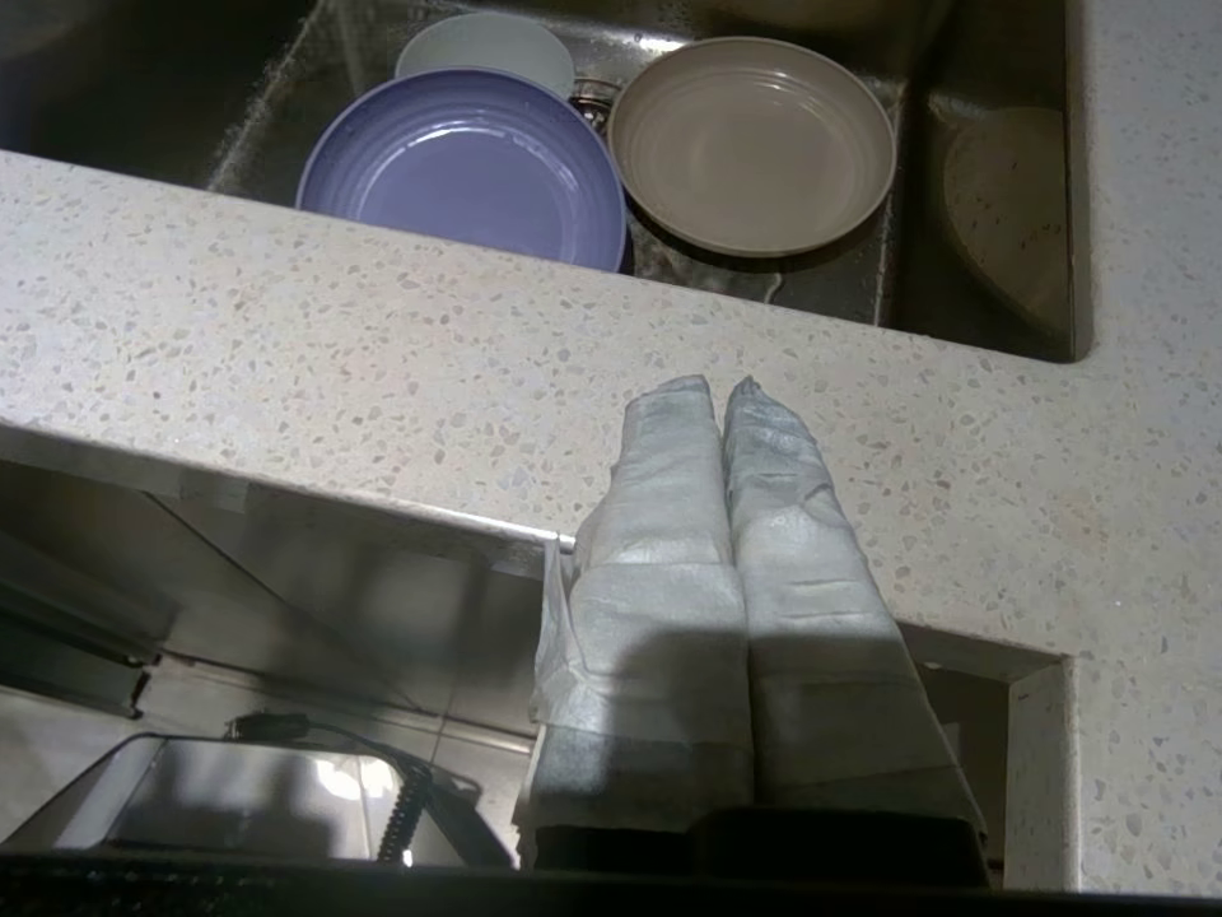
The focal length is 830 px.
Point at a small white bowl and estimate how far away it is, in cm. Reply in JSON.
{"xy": [504, 42], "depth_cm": 60.8}
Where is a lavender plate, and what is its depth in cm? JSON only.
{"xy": [458, 157], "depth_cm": 51.3}
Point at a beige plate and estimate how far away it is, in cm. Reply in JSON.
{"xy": [752, 148], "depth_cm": 58.4}
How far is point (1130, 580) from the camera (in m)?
0.241
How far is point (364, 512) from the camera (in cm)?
24.7
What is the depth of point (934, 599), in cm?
23.6
